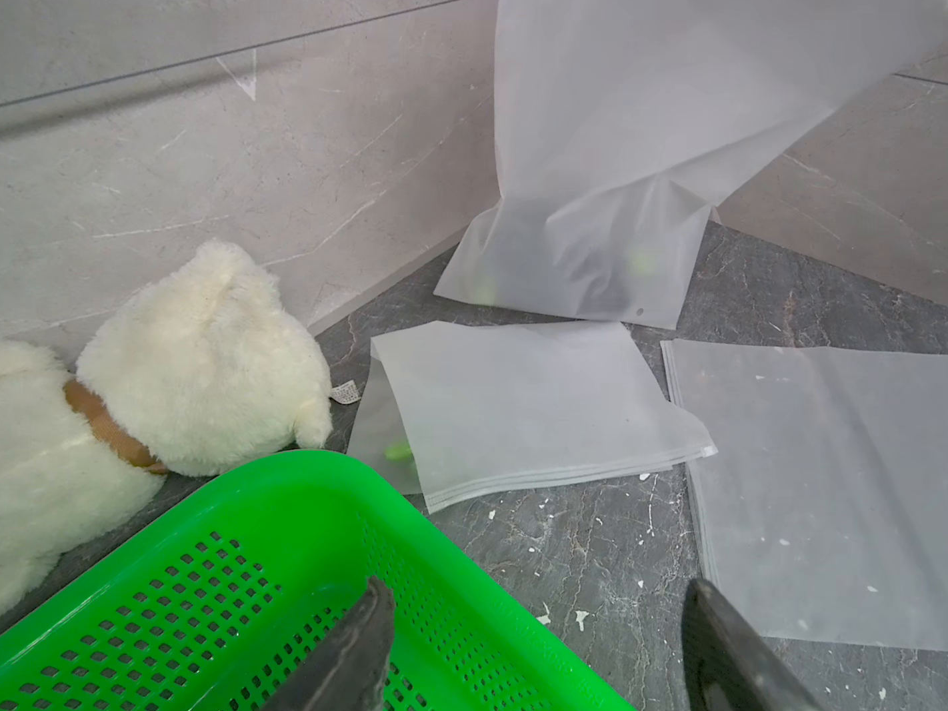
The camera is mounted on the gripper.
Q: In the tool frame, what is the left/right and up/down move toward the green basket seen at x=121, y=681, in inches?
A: left by 8.1 inches, down by 5.8 inches
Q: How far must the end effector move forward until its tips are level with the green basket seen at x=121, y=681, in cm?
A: 7.0 centimeters
